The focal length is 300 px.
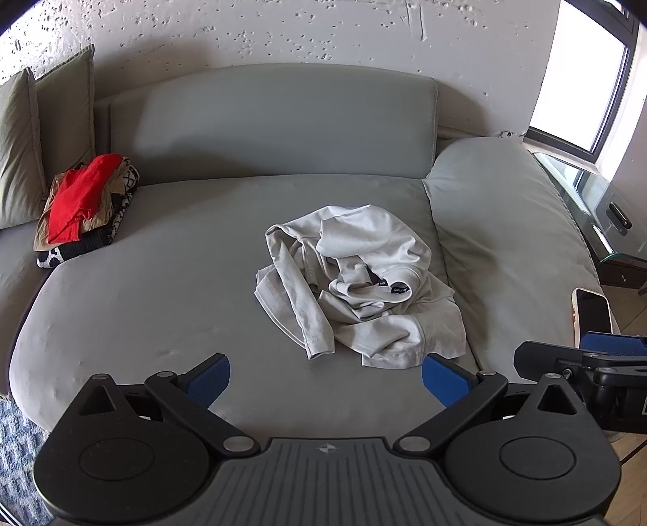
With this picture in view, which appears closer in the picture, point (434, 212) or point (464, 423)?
point (464, 423)

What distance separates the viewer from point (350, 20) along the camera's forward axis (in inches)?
19.83

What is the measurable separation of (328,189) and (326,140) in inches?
4.68

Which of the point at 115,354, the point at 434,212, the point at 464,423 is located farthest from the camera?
the point at 434,212

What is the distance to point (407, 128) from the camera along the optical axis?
61.1 cm

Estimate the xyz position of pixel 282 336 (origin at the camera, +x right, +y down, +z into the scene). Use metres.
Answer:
(-0.062, 0.076, 0.373)

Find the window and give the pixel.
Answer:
(582, 77)

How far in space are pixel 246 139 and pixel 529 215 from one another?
0.619 meters

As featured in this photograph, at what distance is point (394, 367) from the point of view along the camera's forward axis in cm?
34.3

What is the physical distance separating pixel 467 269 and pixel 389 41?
0.557m

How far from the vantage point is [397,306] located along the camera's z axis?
0.391 meters

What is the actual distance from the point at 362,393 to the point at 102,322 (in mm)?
397

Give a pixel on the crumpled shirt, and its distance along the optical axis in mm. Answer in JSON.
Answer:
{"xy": [358, 287], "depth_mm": 395}

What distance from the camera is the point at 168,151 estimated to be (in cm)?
61.1

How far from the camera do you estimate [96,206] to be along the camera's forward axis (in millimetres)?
443

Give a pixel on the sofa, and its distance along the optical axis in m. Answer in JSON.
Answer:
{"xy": [121, 308], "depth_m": 0.387}

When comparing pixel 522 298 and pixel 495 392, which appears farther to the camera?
pixel 522 298

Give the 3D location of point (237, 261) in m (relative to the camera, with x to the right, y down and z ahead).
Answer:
(-0.151, -0.024, 0.466)

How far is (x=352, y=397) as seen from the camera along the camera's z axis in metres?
0.312

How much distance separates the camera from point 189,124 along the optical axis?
58.1cm
